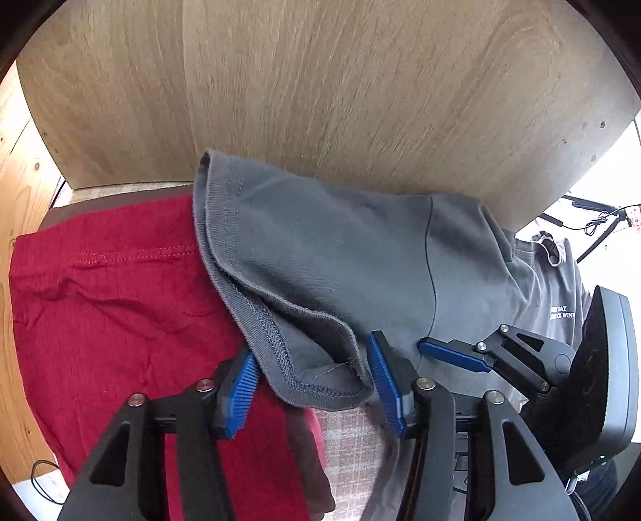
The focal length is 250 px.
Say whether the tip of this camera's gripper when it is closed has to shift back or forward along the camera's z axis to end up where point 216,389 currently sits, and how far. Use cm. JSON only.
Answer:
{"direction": "back", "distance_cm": 5.7}

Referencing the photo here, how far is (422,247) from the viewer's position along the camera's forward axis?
186mm

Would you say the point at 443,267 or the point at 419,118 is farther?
the point at 443,267

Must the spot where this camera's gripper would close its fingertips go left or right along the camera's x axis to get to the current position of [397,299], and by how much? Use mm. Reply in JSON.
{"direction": "right", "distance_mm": 56}

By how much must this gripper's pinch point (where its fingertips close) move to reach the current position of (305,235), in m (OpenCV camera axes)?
(-0.007, -0.054, 0.008)

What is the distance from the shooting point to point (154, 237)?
11.6 centimetres

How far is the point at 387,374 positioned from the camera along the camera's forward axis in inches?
3.20

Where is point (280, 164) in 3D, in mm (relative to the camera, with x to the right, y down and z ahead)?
(-29, -81, 175)

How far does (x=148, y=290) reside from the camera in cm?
10.9

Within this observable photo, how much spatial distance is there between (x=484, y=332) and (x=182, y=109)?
304 millimetres

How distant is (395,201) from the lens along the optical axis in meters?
0.185

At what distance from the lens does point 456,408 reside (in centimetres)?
6.4

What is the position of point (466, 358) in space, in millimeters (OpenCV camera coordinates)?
(98, 59, 134)

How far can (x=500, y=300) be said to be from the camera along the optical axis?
0.653ft

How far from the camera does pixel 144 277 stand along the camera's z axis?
11.1cm

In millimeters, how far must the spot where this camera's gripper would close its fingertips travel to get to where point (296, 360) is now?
26

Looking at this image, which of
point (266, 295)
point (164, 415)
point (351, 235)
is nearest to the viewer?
point (164, 415)

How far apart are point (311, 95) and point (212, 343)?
15.2 cm

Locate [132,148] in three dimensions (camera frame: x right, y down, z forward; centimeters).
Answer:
(-14.2, -9.2, 13.1)

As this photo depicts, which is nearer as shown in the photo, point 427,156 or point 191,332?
point 191,332

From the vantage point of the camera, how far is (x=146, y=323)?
0.346 ft

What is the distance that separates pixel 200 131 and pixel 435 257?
0.204 meters

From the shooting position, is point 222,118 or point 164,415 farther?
point 222,118

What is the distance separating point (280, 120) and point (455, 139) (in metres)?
0.130

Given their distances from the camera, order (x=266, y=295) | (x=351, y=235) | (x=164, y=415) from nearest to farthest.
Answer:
(x=164, y=415) → (x=266, y=295) → (x=351, y=235)

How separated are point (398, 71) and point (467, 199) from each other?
140 mm

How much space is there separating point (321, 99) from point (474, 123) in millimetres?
113
